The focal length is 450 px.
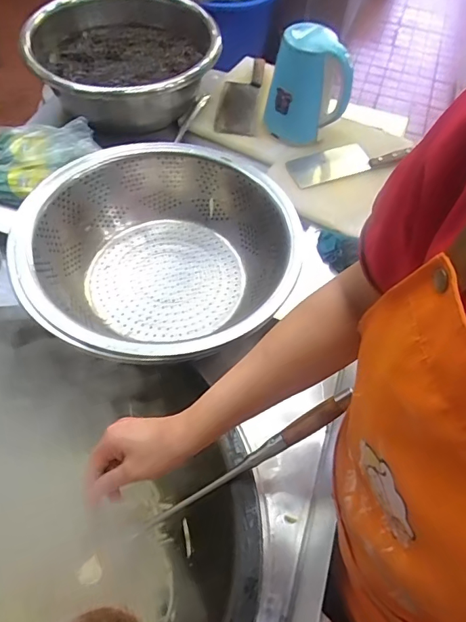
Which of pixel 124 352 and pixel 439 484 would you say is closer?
pixel 439 484

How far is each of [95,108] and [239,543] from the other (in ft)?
3.068

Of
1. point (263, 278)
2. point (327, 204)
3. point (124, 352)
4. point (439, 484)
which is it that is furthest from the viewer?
point (327, 204)

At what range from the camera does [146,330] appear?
2.526 ft

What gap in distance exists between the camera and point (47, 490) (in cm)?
80.8

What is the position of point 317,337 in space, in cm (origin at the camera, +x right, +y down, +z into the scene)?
(9.1, 2.9, 48.6)

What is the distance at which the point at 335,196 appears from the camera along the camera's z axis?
3.352 feet

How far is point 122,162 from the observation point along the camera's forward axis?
843 mm

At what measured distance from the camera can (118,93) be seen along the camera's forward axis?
39.74 inches

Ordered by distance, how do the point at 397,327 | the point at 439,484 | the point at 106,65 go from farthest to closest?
the point at 106,65
the point at 397,327
the point at 439,484

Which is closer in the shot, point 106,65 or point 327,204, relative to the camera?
point 327,204

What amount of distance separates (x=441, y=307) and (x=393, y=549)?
205mm

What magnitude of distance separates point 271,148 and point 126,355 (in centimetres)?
72.8

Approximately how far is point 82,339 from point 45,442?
29.4 cm

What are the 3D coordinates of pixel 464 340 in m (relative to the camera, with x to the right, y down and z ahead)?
(0.126, 0.016, 0.246)

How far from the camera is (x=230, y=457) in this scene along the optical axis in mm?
712

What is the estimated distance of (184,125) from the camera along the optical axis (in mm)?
1128

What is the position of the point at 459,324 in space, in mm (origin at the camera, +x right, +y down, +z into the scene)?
(125, 8, 249)

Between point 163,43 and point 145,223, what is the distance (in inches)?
23.57

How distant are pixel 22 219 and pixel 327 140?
747mm

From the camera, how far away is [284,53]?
39.57 inches

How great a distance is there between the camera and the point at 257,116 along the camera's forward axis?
1.175 m

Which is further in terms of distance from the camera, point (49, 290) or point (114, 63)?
point (114, 63)
